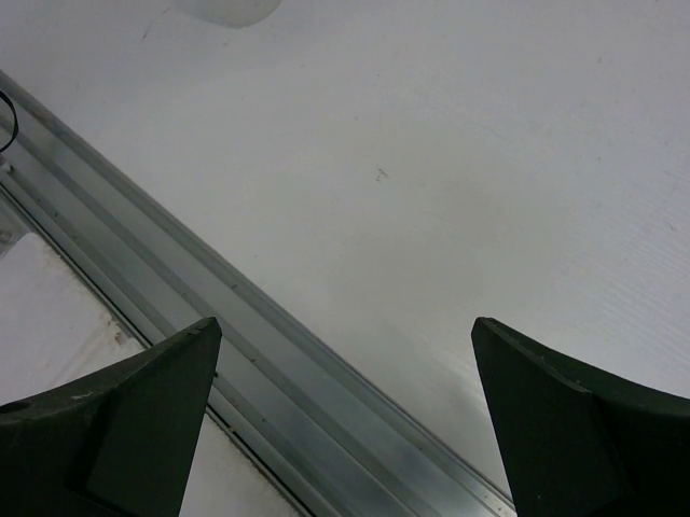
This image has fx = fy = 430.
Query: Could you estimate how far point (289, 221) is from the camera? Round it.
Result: 30 centimetres
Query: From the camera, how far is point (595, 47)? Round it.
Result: 30 centimetres
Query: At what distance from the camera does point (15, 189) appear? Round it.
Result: 39 centimetres
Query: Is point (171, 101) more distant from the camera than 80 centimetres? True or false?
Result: False
